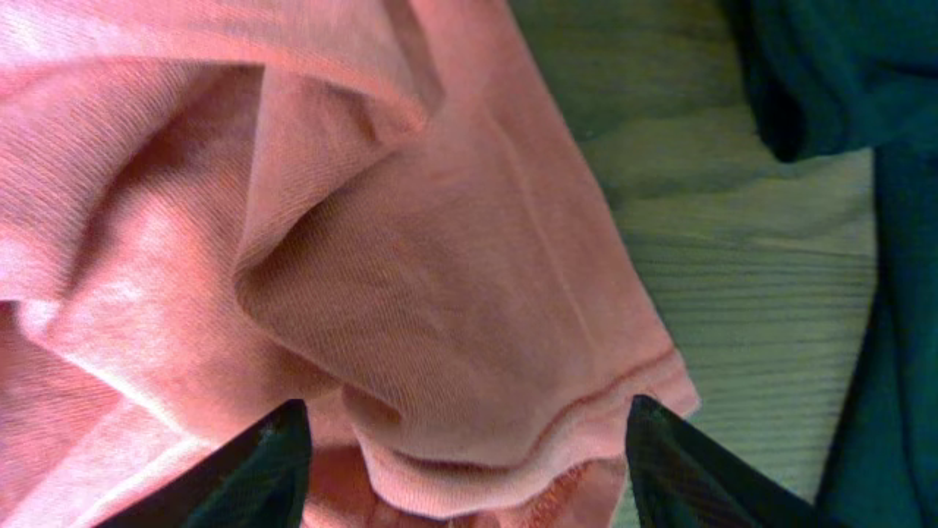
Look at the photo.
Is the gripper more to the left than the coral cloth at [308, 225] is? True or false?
False.

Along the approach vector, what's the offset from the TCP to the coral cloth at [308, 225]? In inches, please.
Approximately 1.1 in.

